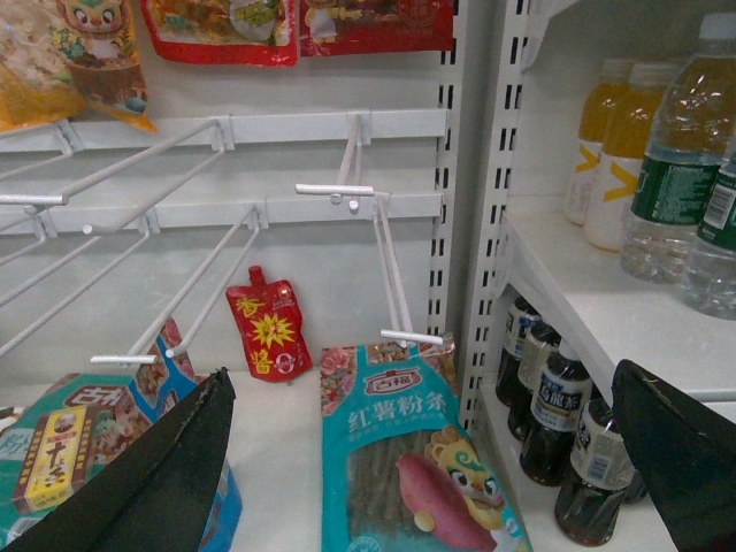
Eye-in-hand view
Give me the range from the camera to the surface at [506, 212]. I need it in centimetres. Digits only. -> 61.1
How far do you reckon the surface at [29, 142] is from the surface at [483, 104] (centimetres)? Digits only. -> 51.4
Is the surface at [383, 144] out past 25 centimetres from the camera? (yes/no) -> Yes.
